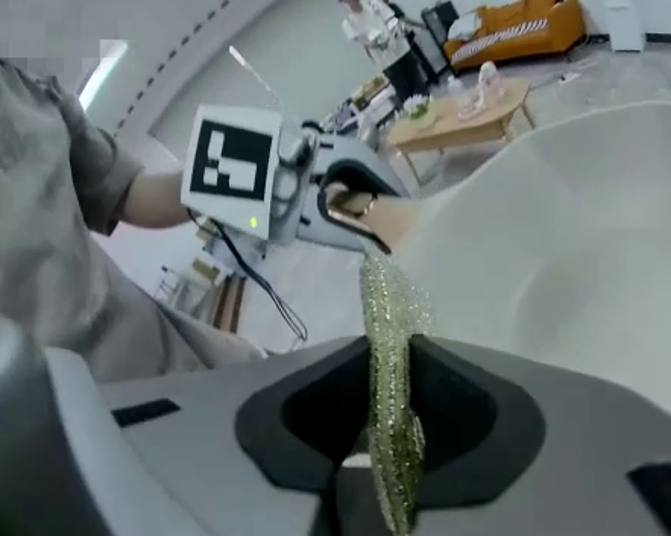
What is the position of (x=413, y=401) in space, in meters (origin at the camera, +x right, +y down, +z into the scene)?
(0.032, 0.061, 0.095)

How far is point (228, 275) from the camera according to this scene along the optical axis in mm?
3828

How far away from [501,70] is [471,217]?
3.085m

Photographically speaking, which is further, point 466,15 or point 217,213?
point 466,15

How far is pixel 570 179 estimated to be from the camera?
0.120 metres

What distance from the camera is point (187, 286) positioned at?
3.752 metres

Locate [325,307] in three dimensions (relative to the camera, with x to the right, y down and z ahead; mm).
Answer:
(-81, 313, 1874)

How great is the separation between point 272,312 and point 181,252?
2.143 meters

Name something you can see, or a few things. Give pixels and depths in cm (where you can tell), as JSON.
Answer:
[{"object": "bowl", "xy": [644, 281]}, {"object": "flat yellow-green scrubber", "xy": [392, 371], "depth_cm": 9.0}]

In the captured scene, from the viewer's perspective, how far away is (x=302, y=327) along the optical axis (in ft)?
6.462

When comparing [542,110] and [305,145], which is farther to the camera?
[542,110]

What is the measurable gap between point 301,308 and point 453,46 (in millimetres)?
3741

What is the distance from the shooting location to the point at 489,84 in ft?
2.419

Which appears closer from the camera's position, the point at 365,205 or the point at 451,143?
the point at 365,205

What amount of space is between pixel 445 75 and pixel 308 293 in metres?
3.854

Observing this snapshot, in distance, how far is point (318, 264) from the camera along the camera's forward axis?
7.457 feet

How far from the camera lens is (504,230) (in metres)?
0.160

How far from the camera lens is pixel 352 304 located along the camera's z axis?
1655 millimetres
